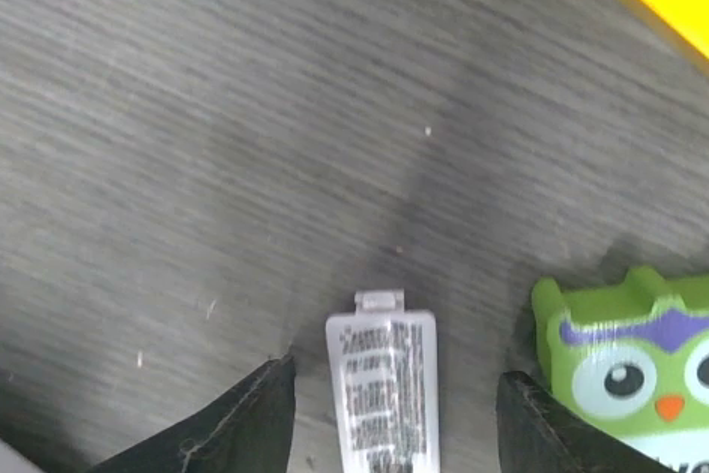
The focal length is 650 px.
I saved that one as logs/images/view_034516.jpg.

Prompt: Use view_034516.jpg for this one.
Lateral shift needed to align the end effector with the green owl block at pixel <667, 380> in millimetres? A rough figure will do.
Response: right by 57

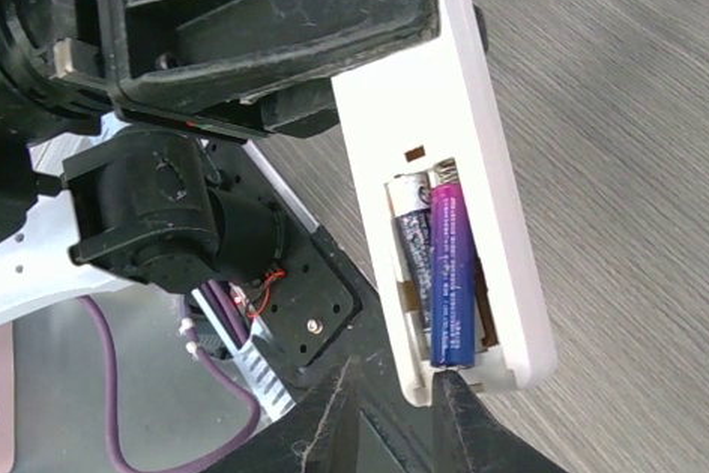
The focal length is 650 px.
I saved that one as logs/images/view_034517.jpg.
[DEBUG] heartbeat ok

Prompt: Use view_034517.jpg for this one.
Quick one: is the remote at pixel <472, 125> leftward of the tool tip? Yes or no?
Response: No

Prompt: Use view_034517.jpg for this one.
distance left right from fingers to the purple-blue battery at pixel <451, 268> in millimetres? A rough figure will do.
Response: right by 13

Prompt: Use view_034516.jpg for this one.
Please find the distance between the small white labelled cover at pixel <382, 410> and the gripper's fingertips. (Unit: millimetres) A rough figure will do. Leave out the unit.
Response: 9

